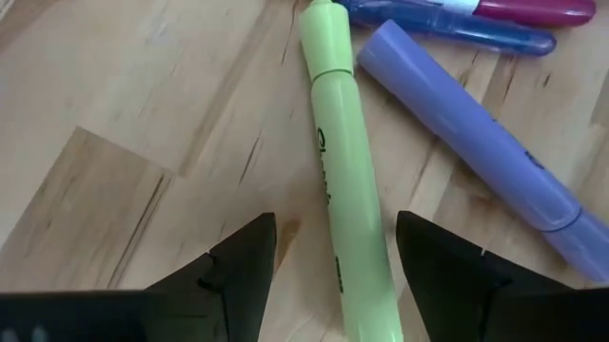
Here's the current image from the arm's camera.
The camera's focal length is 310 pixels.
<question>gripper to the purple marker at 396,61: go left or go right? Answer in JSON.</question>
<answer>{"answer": "right"}</answer>
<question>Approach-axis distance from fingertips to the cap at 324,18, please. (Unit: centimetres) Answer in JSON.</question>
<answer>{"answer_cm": 2}</answer>
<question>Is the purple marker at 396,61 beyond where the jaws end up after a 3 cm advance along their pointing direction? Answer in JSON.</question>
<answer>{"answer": false}</answer>
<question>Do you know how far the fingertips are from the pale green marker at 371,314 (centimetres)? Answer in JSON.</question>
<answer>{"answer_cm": 3}</answer>
